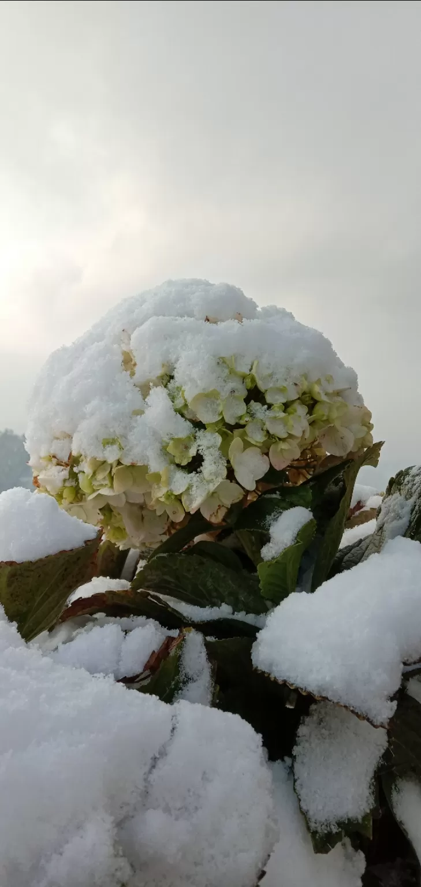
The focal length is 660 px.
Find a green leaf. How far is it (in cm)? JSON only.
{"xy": [339, 515], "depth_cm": 34.5}
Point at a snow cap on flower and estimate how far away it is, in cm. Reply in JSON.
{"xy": [186, 410], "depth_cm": 36.2}
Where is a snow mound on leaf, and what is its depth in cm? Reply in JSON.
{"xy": [336, 766], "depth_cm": 28.3}
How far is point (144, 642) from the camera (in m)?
0.316
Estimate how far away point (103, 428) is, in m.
0.366
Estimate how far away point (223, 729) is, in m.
0.245
